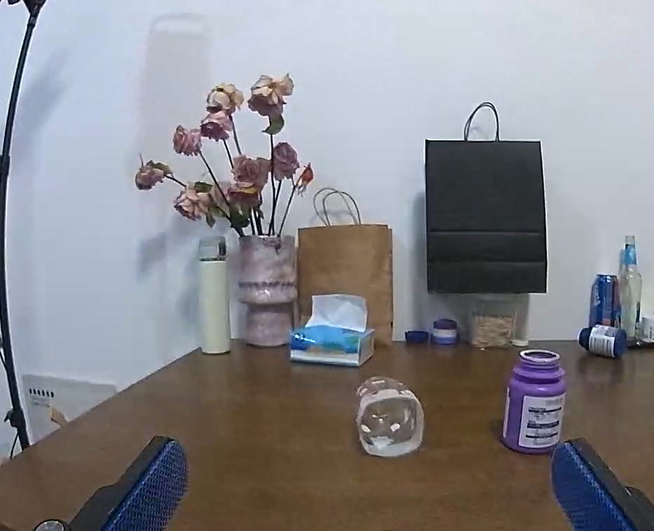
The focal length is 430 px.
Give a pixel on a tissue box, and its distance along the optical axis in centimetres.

331,340, 74.4cm

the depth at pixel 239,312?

Approximately 98.6cm.

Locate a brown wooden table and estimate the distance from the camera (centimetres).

301,514, 29.3cm

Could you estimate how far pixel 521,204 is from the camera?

Approximately 81.0cm.

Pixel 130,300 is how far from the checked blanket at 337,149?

This image doesn't seem to have a checked blanket in it.

